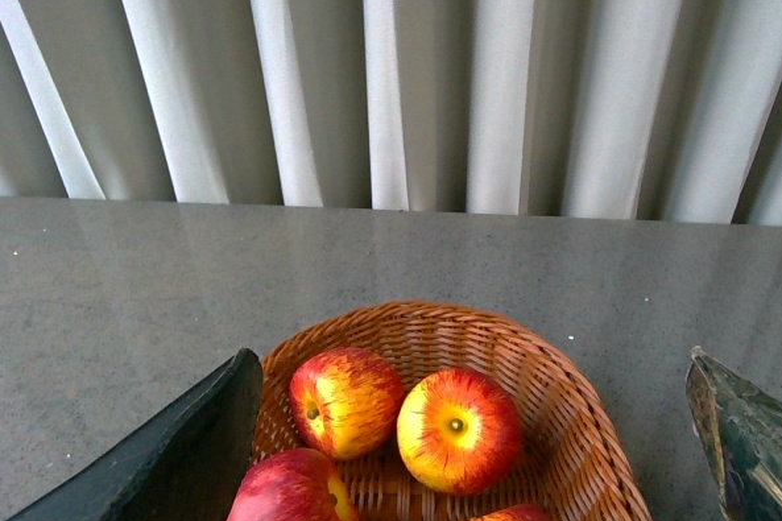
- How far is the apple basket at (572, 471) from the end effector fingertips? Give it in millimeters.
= 241
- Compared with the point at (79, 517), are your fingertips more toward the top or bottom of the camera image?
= top
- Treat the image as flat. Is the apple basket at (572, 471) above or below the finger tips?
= below
